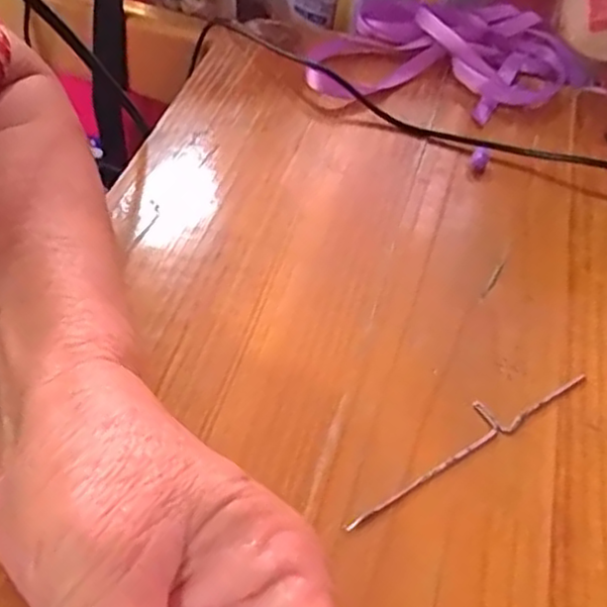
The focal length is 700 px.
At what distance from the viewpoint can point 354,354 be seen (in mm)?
290

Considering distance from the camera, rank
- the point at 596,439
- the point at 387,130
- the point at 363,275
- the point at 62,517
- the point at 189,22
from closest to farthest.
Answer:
the point at 62,517, the point at 596,439, the point at 363,275, the point at 387,130, the point at 189,22

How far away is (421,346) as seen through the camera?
299mm

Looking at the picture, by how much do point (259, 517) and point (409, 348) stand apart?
0.161 meters

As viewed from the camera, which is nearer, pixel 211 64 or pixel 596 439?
pixel 596 439

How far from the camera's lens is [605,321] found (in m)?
0.324

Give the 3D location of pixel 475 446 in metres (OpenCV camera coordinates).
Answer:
(0.065, 0.054, 0.270)

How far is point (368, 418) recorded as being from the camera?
0.270 meters

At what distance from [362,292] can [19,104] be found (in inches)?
6.56

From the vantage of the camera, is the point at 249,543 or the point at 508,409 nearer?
the point at 249,543

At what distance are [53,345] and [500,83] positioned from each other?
1.063 ft

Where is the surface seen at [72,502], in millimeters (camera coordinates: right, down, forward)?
(-47, 40, 137)

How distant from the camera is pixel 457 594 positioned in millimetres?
234

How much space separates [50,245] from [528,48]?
1.159 feet

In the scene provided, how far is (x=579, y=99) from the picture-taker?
432 mm

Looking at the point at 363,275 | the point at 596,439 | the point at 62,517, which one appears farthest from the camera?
the point at 363,275

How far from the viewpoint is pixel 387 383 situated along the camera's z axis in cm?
28.4

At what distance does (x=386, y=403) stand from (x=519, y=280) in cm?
10.2

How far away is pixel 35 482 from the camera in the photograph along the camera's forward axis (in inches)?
5.70

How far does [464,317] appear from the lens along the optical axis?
311 millimetres

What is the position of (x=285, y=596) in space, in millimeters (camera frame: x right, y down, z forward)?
(-4, 60, 141)

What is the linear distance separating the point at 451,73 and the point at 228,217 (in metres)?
0.190
